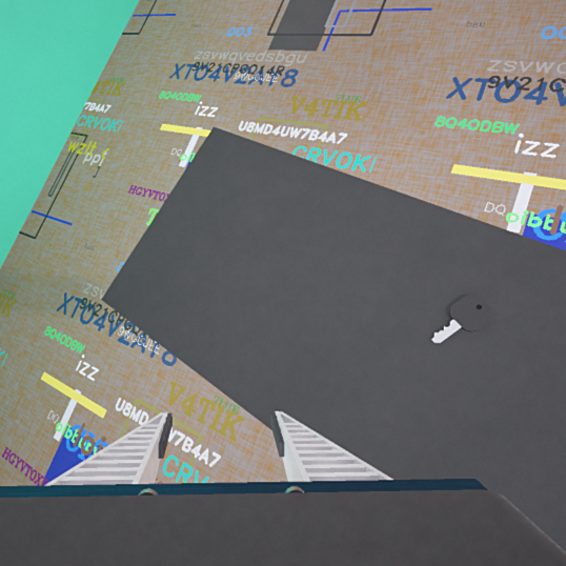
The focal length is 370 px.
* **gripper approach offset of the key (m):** 0.140
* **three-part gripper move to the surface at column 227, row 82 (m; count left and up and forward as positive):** [-0.008, 0.262, 0.338]
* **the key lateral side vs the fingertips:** right
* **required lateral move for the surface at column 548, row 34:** right
